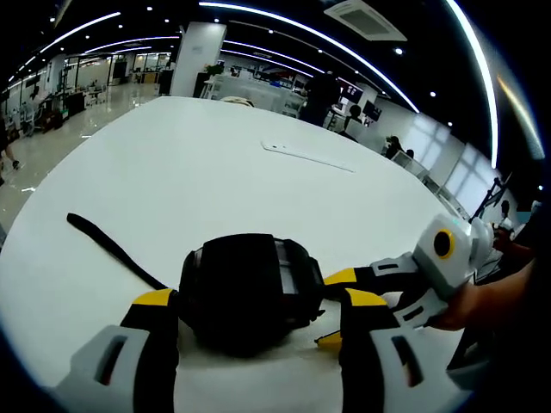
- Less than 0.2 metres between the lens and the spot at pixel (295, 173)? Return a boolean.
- False
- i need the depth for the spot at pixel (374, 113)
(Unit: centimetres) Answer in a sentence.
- The camera sees the spot at pixel (374, 113) at a depth of 349.9 centimetres.
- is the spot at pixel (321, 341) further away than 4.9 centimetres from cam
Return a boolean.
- True
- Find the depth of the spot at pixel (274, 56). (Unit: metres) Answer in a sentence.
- The camera sees the spot at pixel (274, 56) at a depth of 4.621 metres.
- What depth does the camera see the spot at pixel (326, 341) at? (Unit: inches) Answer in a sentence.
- The z-distance from the camera to the spot at pixel (326, 341) is 4.6 inches.
